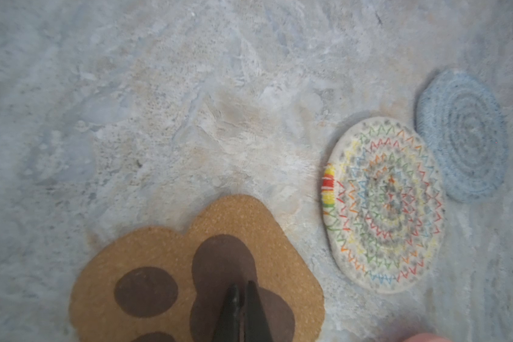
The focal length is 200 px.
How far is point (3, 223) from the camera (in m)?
0.077
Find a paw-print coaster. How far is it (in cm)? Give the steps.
Pixel: (149, 290)
Edges: (80, 274), (312, 274)
Apparent size = 312 - 80 = 232 px
Actual size ≈ 10.7 cm
Distance = focal length × actual size / apparent size = 200 × 10.7 / 232 = 9.2 cm
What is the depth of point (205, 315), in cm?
9.2
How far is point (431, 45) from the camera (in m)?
0.160
